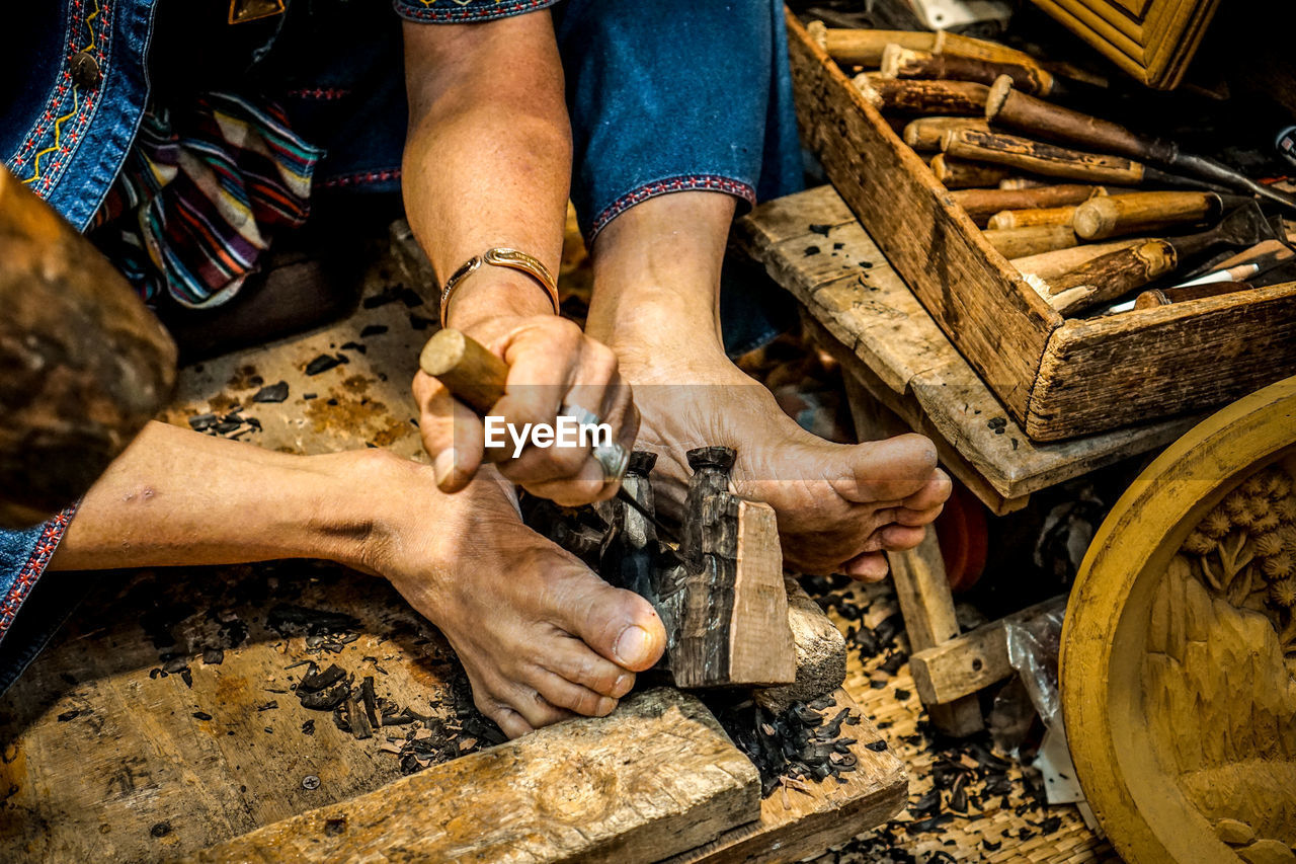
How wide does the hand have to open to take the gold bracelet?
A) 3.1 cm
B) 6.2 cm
B
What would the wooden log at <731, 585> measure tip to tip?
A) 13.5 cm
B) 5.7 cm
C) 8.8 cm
A
